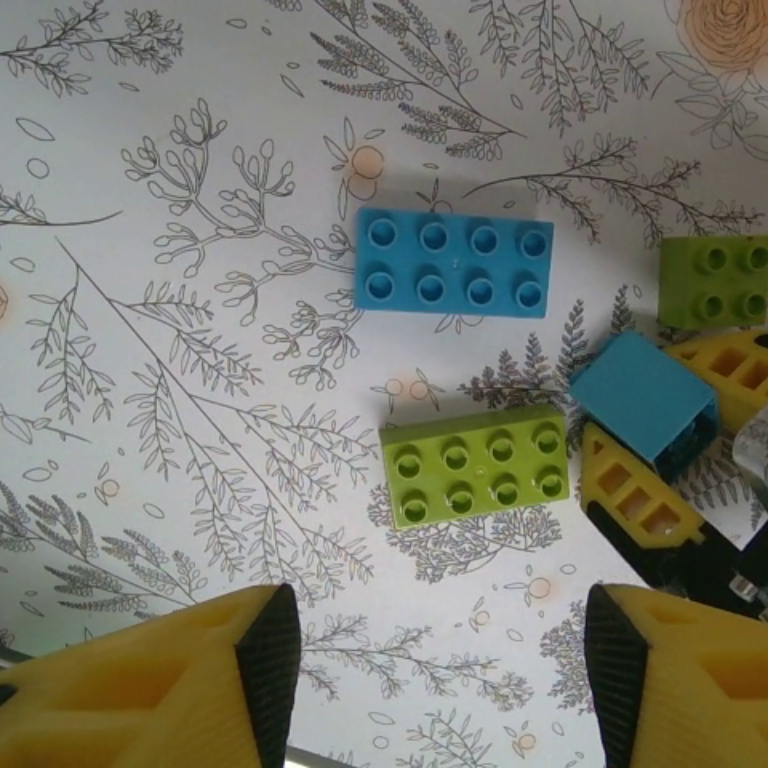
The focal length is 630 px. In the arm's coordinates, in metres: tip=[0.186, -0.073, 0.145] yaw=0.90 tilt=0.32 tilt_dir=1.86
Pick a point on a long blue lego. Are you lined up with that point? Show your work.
Long blue lego: pixel (453, 263)
Going straight down, the gripper lands at: (369, 411)
Offset right in the image ≈ 0.027 m
Offset up in the image ≈ 0.052 m
Image right, in the arm's axes = (cos(yaw), sin(yaw)) = (cos(0.90), sin(0.90)) = (0.622, 0.783)
Image up, in the arm's axes = (-sin(yaw), cos(yaw)) = (-0.783, 0.622)
Move = offset right × image right + offset up × image up = 0.027 × (0.622, 0.783) + 0.052 × (-0.783, 0.622) = (-0.024, 0.053) m
Goal = tip + move = (0.186, -0.073) + (-0.024, 0.053) = (0.162, -0.020) m
Distance to move = √((-0.024)² + 0.053²) = 0.058 m
Lined up (within 0.02 m)? 0.058 ≥ 0.02, so no
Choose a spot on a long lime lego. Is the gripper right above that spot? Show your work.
Long lime lego: pixel (477, 468)
Going straight down, the gripper lands at: (369, 411)
Offset right in the image ≈ 0.034 m
Offset up in the image ≈ -0.017 m
Image right, in the arm's axes = (cos(yaw), sin(yaw)) = (cos(0.90), sin(0.90)) = (0.622, 0.783)
Image up, in the arm's axes = (-sin(yaw), cos(yaw)) = (-0.783, 0.622)
Move = offset right × image right + offset up × image up = 0.034 × (0.622, 0.783) + (-0.017) × (-0.783, 0.622) = (0.034, 0.016) m
Goal = tip + move = (0.186, -0.073) + (0.034, 0.016) = (0.220, -0.057) m
Distance to move = √(0.034² + 0.016²) = 0.038 m
Lined up (within 0.02 m)? 0.038 ≥ 0.02, so no
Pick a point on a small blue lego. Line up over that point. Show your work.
Small blue lego: pixel (645, 400)
Going straight down, the gripper lands at: (369, 411)
Offset right in the image ≈ 0.090 m
Offset up in the image ≈ 0.005 m
Image right, in the arm's axes = (cos(yaw), sin(yaw)) = (cos(0.90), sin(0.90)) = (0.622, 0.783)
Image up, in the arm's axes = (-sin(yaw), cos(yaw)) = (-0.783, 0.622)
Move = offset right × image right + offset up × image up = 0.090 × (0.622, 0.783) + 0.005 × (-0.783, 0.622) = (0.052, 0.074) m
Goal = tip + move = (0.186, -0.073) + (0.052, 0.074) = (0.238, 0.001) m
Distance to move = √(0.052² + 0.074²) = 0.090 m
Lined up before the move (within 0.02 m)? 0.090 ≥ 0.02, so no
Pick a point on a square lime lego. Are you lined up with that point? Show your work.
Square lime lego: pixel (716, 282)
Going straight down, the gripper lands at: (369, 411)
Offset right in the image ≈ 0.119 m
Offset up in the image ≈ 0.043 m
Image right, in the arm's axes = (cos(yaw), sin(yaw)) = (cos(0.90), sin(0.90)) = (0.622, 0.783)
Image up, in the arm's axes = (-sin(yaw), cos(yaw)) = (-0.783, 0.622)
Move = offset right × image right + offset up × image up = 0.119 × (0.622, 0.783) + 0.043 × (-0.783, 0.622) = (0.040, 0.120) m
Goal = tip + move = (0.186, -0.073) + (0.040, 0.120) = (0.226, 0.047) m
Distance to move = √(0.040² + 0.120²) = 0.126 m
Lined up (within 0.02 m)? 0.126 ≥ 0.02, so no
